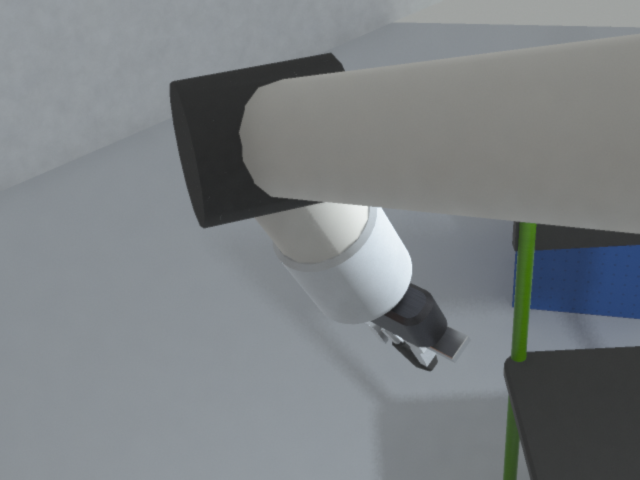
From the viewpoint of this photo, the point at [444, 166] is twenty-nine centimetres away.
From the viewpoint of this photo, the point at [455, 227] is two hundred ninety-two centimetres away.
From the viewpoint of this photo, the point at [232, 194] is forty-one centimetres away.
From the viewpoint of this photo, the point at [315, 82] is thirty-seven centimetres away.
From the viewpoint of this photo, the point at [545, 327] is two hundred forty-six centimetres away.
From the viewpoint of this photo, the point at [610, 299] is two hundred forty-five centimetres away.
